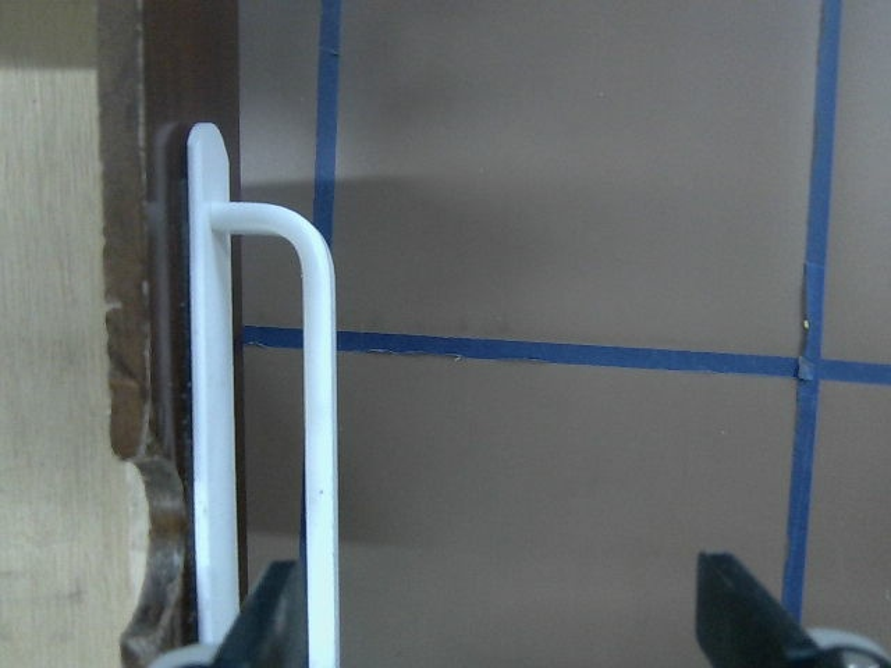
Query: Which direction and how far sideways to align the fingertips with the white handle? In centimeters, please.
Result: Probably 7 centimetres to the left.
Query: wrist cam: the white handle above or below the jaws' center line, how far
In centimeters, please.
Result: Just 9 centimetres up.
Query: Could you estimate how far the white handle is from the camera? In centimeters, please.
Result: Somewhere near 17 centimetres.
